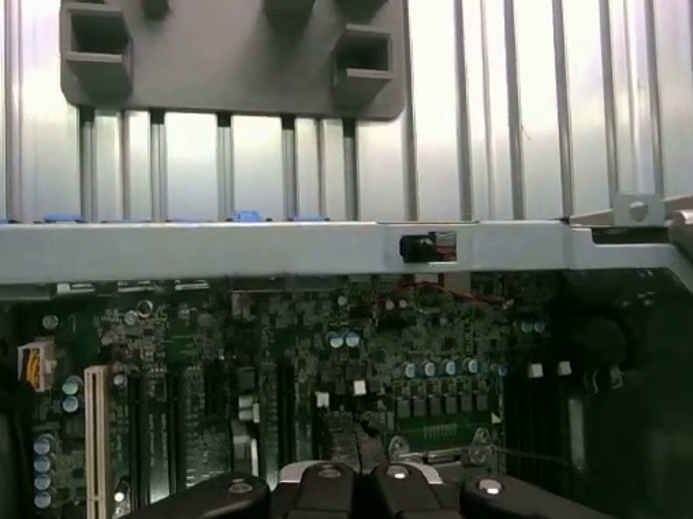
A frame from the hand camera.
Prompt: Compute the depth of point (204,374) in camera coordinates. Answer in centimetres.
Response: It's 29.9 cm away.

Prompt: the depth at point (29,73)? Answer in centimetres.
Response: It's about 30.2 cm away.

Prompt: Let me know the depth of point (416,354). Answer in centimetres.
Response: 33.1 cm, roughly.

Prompt: Please tell me whether point (164,491) or point (604,195) is farther from the camera.
Response: That's point (604,195).

